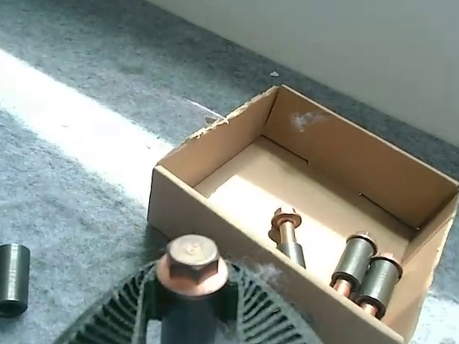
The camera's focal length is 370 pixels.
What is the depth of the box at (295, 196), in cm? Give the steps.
Actual span ≈ 15.9 cm
Opposite edges: (204, 128), (425, 295)
Apparent span = sqrt((425 - 204)^2 + (295 - 128)^2) = 277 px
Depth = focal length * actual span / apparent span = 370 * 15.9 / 277 = 21.2 cm
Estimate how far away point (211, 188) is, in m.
0.280
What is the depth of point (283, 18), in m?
0.426
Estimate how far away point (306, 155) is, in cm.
32.1
